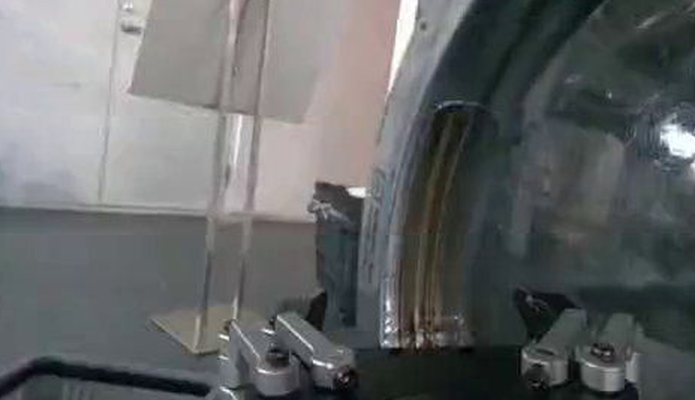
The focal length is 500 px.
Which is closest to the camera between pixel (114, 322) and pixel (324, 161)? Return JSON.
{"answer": "pixel (114, 322)"}

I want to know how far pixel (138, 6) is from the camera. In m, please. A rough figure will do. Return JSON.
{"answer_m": 3.4}

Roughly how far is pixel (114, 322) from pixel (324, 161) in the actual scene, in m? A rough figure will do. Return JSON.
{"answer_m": 2.2}

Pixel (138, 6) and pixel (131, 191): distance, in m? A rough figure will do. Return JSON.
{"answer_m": 1.2}

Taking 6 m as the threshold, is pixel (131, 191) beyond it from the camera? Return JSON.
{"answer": false}

